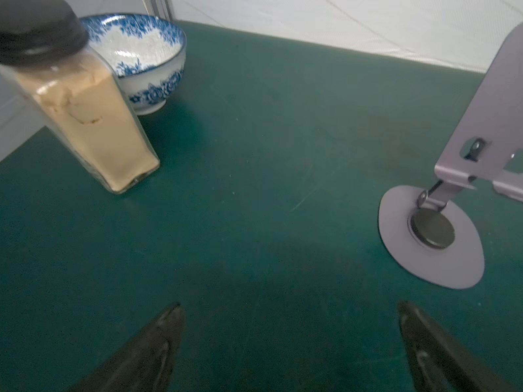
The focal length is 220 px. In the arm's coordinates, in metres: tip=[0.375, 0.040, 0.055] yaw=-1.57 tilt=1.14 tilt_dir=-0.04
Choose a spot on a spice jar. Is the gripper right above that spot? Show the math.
Spice jar: pixel (31, 33)
Spot straight below the gripper: (281, 335)
Gap right in the picture ≈ -0.125 m
Gap up in the picture ≈ 0.100 m
Picture right, in the arm's axes = (cos(yaw), sin(yaw)) = (cos(-1.57), sin(-1.57)) = (0.001, -1.000)
Picture up, in the arm's axes = (-sin(yaw), cos(yaw)) = (1.000, 0.001)
Move = gap right * picture right + gap up * picture up = -0.125 * (0.001, -1.000) + 0.100 * (1.000, 0.001) = (0.100, 0.125) m
Target = tip + move = (0.375, 0.040) + (0.100, 0.125) = (0.475, 0.165) m
Distance to move = sqrt(0.100^2 + 0.125^2) = 0.160 m
Lined up (within 0.02 m)? 0.160 >= 0.02, so no
